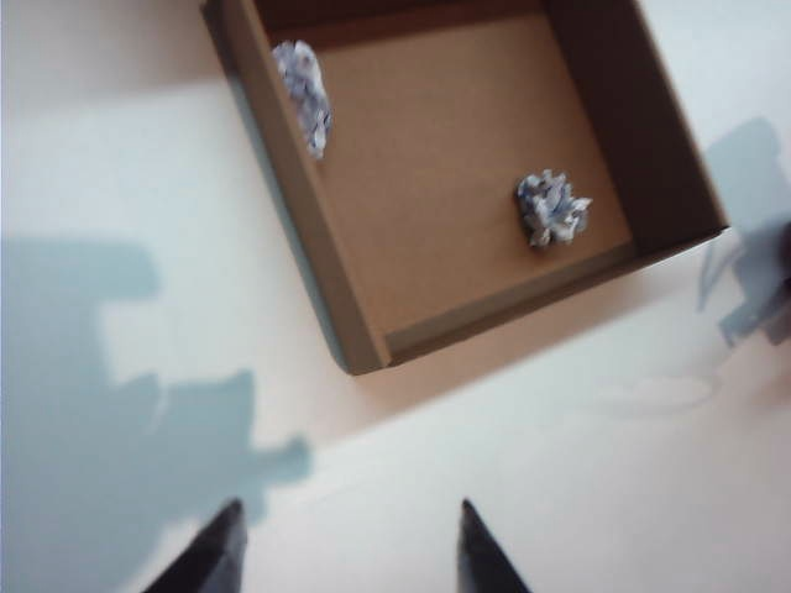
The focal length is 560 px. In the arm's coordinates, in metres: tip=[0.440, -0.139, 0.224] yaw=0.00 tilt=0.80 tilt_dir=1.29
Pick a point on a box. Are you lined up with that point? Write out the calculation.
Box: pixel (460, 98)
Going straight down, the gripper lands at: (274, 471)
Offset right in the image ≈ 0.089 m
Offset up in the image ≈ 0.212 m
Image right, in the arm's axes = (cos(yaw), sin(yaw)) = (cos(0.00), sin(0.00)) = (1.000, 0.000)
Image up, in the arm's axes = (-sin(yaw), cos(yaw)) = (0.000, 1.000)
Move = offset right × image right + offset up × image up = 0.089 × (1.000, 0.000) + 0.212 × (0.000, 1.000) = (0.089, 0.212) m
Target = tip + move = (0.440, -0.139) + (0.089, 0.212) = (0.529, 0.073) m
Length of the move = √(0.089² + 0.212²) = 0.230 m
Lined up (within 0.02 m)? 0.230 ≥ 0.02, so no
